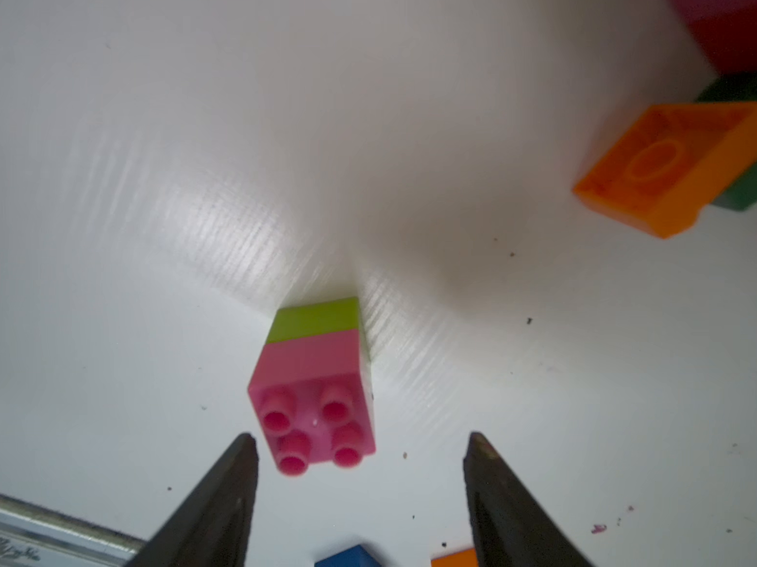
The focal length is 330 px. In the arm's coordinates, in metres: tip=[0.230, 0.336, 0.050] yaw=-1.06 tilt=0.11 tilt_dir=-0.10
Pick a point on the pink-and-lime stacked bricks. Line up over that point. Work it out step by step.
Pink-and-lime stacked bricks: pixel (313, 383)
Where the gripper would land: (358, 450)
Error right in the picture ≈ -0.012 m
Error up in the picture ≈ 0.022 m
Picture right, in the arm's axes = (cos(yaw), sin(yaw)) = (cos(-1.06), sin(-1.06)) = (0.489, -0.872)
Picture up, in the arm's axes = (-sin(yaw), cos(yaw)) = (0.872, 0.489)
Move = error right × picture right + error up × picture up = -0.012 × (0.489, -0.872) + 0.022 × (0.872, 0.489) = (0.013, 0.021) m
Target = tip + move = (0.230, 0.336) + (0.013, 0.021) = (0.243, 0.357) m
Length of the move = √(0.013² + 0.021²) = 0.025 m
Lined up to begin with (within 0.02 m)? 0.025 ≥ 0.02, so no
